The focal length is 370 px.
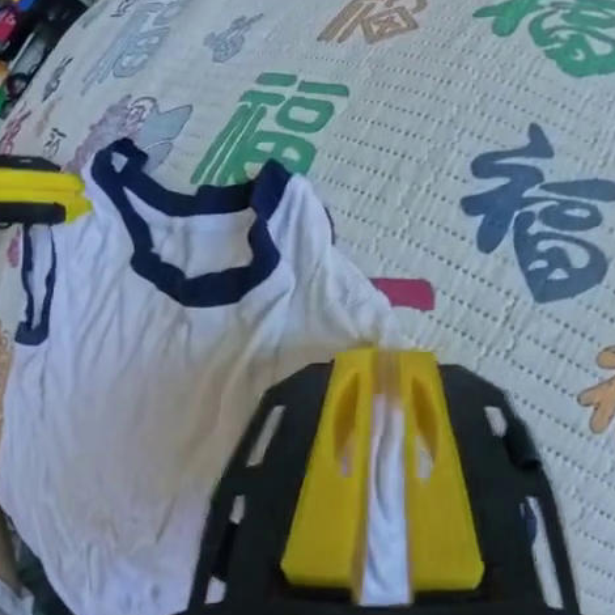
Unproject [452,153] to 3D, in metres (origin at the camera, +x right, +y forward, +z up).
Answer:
(0.058, 0.143, 0.068)

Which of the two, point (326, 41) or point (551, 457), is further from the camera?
point (326, 41)

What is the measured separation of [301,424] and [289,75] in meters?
0.193

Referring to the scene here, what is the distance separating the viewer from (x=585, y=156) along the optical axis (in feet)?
0.390

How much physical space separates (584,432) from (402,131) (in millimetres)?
149

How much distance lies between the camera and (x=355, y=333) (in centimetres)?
14.9

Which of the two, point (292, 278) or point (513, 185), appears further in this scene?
point (292, 278)

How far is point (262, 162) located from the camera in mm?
187

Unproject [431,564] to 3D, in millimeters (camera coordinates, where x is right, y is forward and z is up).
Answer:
(20, 51, -45)

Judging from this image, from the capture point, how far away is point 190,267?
19.8 centimetres

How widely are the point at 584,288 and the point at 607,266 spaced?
14 millimetres

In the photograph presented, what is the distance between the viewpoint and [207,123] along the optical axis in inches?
8.39

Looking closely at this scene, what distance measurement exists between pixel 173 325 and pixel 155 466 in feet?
0.265

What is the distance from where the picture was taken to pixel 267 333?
169 mm

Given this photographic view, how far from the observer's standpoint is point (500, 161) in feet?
0.438

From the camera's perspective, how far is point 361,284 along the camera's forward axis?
0.151 meters

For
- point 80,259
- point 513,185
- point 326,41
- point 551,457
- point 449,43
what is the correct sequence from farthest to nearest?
point 80,259 → point 326,41 → point 449,43 → point 513,185 → point 551,457

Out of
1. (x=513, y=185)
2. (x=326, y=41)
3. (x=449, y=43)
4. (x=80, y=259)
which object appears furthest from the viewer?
(x=80, y=259)

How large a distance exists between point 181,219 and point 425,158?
135 millimetres

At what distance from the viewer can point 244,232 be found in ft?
0.603

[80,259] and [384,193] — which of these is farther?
[80,259]

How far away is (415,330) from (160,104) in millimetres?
239

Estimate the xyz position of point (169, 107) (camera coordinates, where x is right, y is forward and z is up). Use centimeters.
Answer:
(-10.0, 23.5, 13.7)
